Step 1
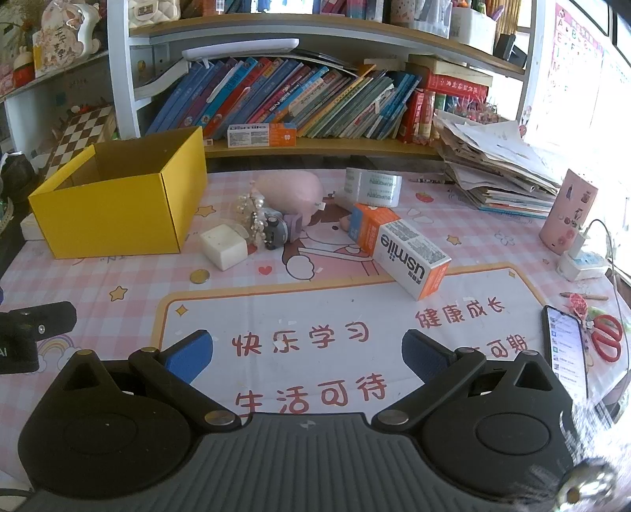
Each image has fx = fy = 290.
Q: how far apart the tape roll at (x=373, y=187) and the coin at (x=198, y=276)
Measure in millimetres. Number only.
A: 252
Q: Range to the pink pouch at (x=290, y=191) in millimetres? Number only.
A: 393
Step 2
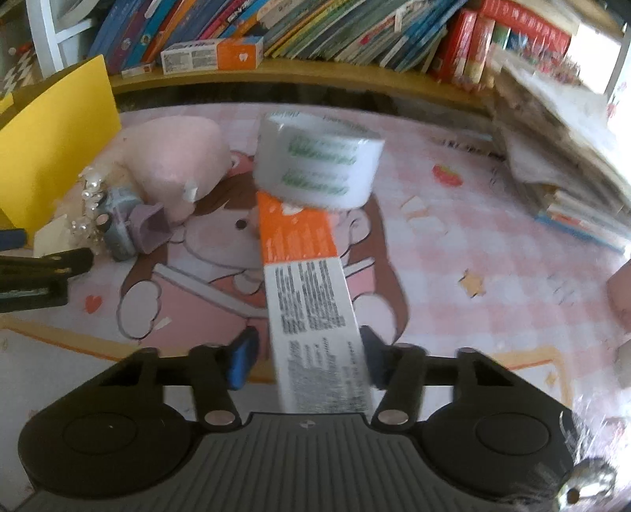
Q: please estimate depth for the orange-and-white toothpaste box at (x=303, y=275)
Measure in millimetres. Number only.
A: 143
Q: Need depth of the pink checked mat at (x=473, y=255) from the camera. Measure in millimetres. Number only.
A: 229
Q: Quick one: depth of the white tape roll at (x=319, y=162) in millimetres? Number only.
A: 159
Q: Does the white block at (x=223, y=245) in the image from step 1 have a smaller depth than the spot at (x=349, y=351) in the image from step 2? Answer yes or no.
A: No.
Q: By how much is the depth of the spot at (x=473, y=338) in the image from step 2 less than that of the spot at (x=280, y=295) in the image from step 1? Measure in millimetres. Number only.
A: 142
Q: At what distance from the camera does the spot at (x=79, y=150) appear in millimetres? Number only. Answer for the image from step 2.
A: 247
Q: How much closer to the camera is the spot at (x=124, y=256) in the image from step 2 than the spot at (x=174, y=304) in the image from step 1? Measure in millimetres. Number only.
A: 114
